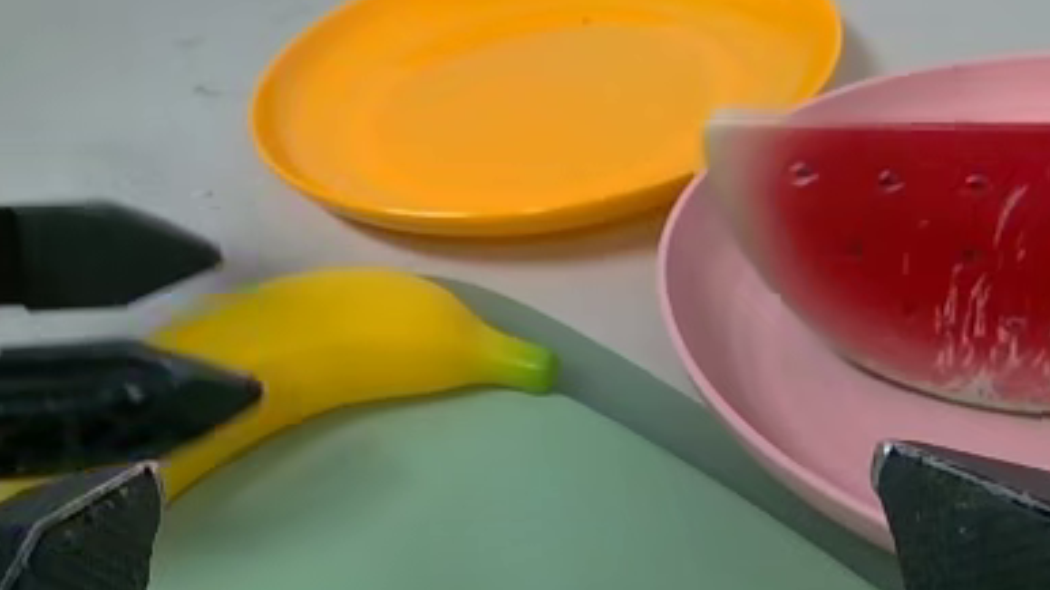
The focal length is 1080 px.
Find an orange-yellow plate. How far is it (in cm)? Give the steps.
Pixel: (531, 85)
Opposite edges: (257, 140), (840, 31)
Size in the image = √((840 − 257)² + (140 − 31)²) = 593 px
Actual size ≈ 20.1 cm
Distance from the camera = focal length × actual size / size in the image = 1080 × 20.1 / 593 = 36.6 cm
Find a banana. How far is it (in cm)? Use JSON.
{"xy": [333, 341], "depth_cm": 27.7}
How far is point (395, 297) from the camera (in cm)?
28.5
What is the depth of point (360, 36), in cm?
44.6
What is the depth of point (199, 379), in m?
0.242
